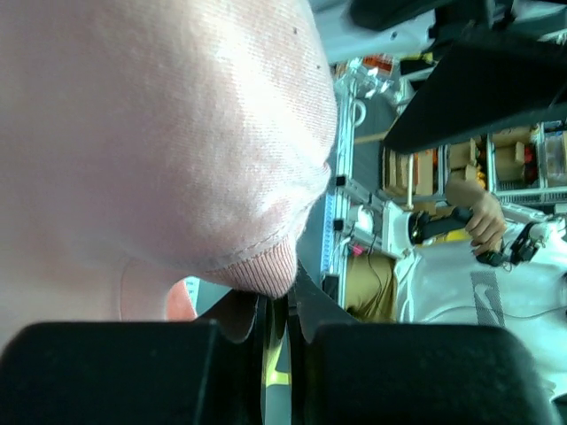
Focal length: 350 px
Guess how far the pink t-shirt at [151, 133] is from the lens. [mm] 73
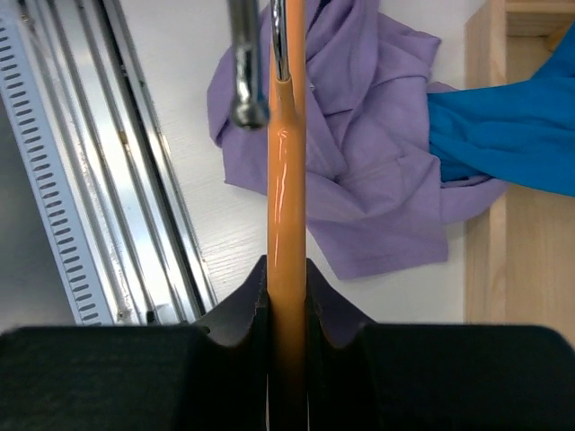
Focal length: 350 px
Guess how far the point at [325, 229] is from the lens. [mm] 388
